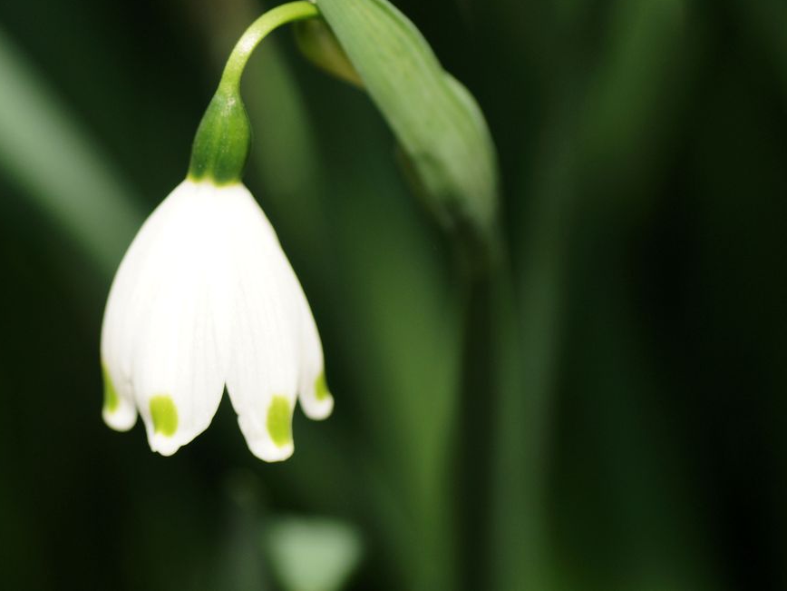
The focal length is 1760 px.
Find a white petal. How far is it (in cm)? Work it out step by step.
Location: (169, 320)
Opposite edges: (165, 454), (182, 183)
Size in the image = √((182 - 165)² + (454 - 183)²) = 272 px
Actual size ≈ 1.7 cm
Depth = focal length × actual size / size in the image = 1760 × 1.7 / 272 = 11.0 cm
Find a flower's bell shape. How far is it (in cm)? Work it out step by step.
Location: (212, 310)
Opposite edges: (209, 421), (216, 97)
Size in the image = √((216 - 209)² + (421 - 97)²) = 324 px
Actual size ≈ 2.0 cm
Depth = focal length × actual size / size in the image = 1760 × 2.0 / 324 = 10.9 cm
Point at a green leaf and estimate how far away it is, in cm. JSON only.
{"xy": [410, 91], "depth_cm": 11.4}
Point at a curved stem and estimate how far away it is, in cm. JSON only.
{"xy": [259, 35], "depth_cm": 10.7}
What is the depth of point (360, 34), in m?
0.11
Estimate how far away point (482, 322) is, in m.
0.12
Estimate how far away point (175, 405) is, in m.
0.11
